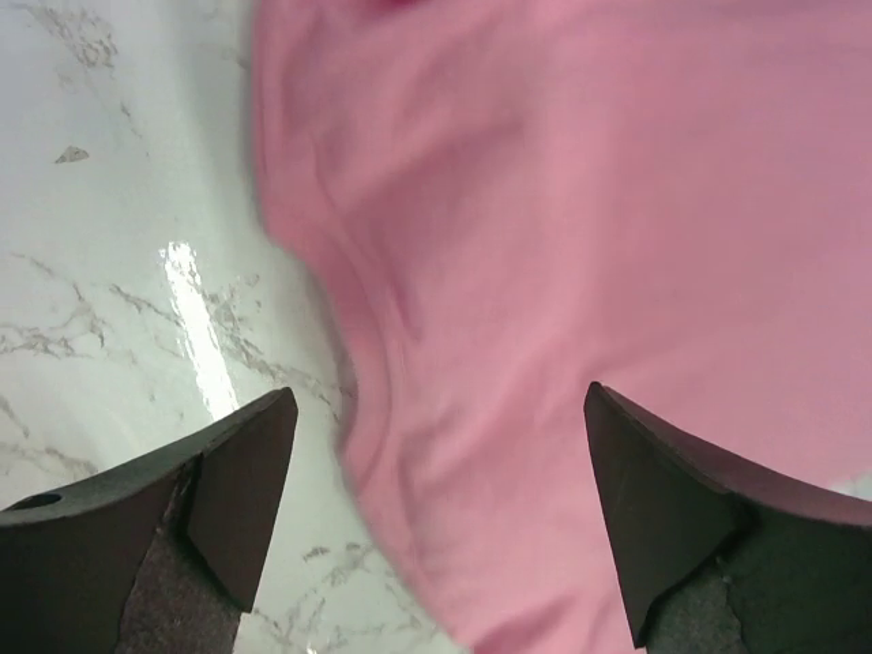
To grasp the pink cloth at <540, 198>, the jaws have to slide right.
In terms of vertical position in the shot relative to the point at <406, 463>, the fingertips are further up.
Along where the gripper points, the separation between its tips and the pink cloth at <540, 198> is 15 centimeters.
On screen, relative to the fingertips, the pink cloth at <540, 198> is higher.
